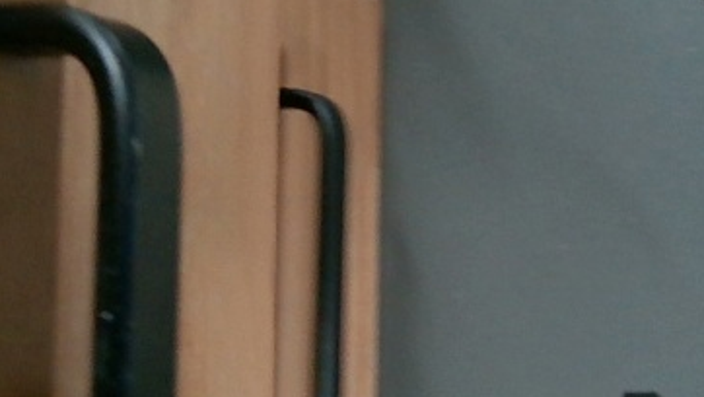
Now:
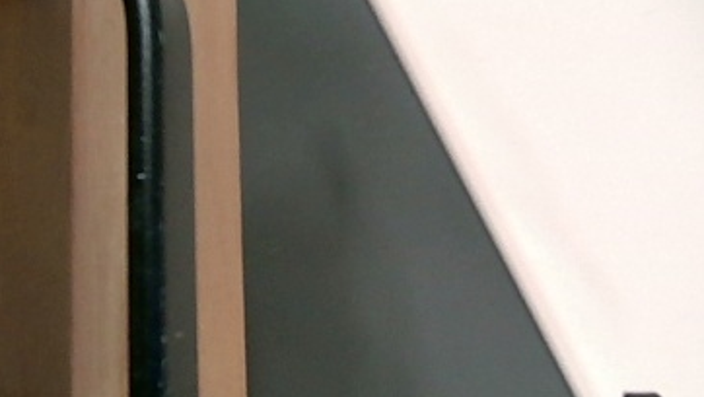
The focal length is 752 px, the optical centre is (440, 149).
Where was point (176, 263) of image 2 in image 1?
moved
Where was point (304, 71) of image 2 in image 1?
[620, 43]
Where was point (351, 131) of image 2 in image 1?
[673, 116]
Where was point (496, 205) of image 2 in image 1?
out of view
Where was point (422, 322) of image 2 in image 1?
out of view
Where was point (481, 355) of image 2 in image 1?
out of view
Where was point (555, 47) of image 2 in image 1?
out of view
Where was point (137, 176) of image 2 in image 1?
moved
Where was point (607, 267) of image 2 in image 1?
out of view
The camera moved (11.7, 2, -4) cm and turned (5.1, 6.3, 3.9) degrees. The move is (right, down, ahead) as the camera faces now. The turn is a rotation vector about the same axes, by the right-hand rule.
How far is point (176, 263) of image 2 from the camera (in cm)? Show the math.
Match in image 1: it moved, so can't triangulate
Depth by eye ≈ 13.0 cm
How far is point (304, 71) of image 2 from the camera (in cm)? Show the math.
Match in image 1: (620, 43)
Lens distortion: small
Without the rotation = (620, 43) rotated by (-5.1, -6.3, -3.9) degrees = (528, 103)
Disparity in x = 528 − 304 = 224 px
Pixels from centre = 528 − 440 = 88 px
Depth = (focal length × move right − pixels from centre × move ahead) / disparity = (752 × 11.7 − 88 × (-4)) / 224 = (8798.4 − (-352)) / 224 = 9150.4 / 224 = 40.9 cm
